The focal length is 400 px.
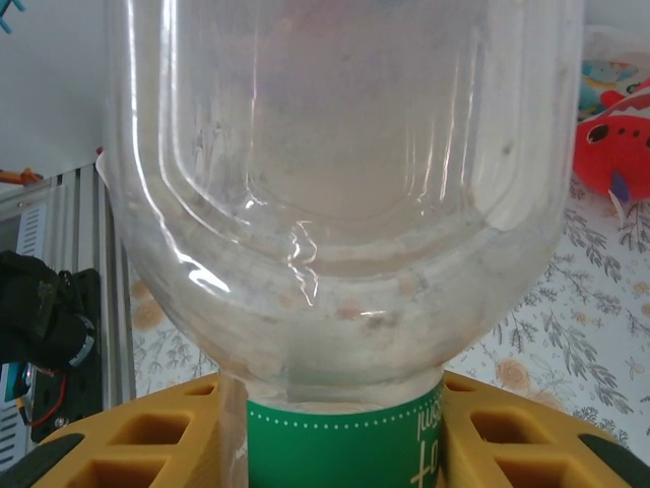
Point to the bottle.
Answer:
(345, 203)

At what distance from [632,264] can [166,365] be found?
1.724 ft

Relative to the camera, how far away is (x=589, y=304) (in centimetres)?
41.7

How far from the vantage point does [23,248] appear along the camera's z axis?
1.864 feet

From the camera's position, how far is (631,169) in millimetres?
421

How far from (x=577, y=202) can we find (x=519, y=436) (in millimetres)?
501

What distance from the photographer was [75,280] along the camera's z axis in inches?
20.20

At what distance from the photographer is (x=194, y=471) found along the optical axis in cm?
6.0

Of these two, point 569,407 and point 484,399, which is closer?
point 484,399

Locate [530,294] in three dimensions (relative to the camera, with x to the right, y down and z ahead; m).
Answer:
(0.222, 0.056, 0.432)

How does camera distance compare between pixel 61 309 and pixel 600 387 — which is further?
pixel 61 309

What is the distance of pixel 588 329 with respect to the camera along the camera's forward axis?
0.403 m

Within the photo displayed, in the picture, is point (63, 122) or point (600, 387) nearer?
point (600, 387)

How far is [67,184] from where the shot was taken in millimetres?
629

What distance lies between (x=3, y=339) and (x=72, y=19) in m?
0.384

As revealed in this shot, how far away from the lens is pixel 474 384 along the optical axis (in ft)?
0.268

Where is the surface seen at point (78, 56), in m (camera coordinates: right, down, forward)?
(-0.324, -0.244, 0.519)

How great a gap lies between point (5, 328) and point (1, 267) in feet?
0.182
